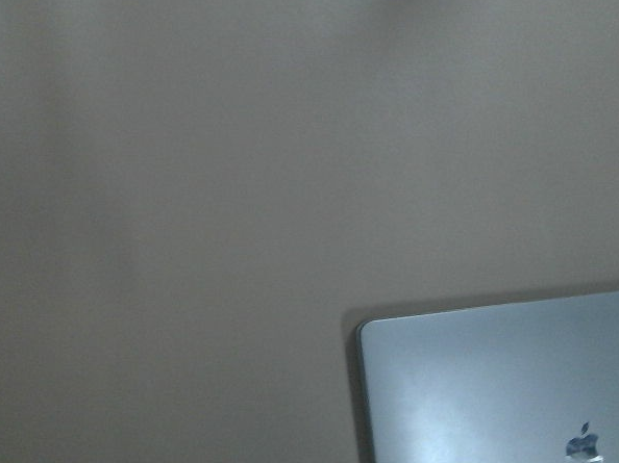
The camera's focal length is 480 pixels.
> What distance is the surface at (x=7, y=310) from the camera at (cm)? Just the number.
31
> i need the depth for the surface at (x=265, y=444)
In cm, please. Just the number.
33
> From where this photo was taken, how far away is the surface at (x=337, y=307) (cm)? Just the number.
35
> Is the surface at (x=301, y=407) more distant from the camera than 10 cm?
yes
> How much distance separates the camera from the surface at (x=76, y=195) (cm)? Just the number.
32
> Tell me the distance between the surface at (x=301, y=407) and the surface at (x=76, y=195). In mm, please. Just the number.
211
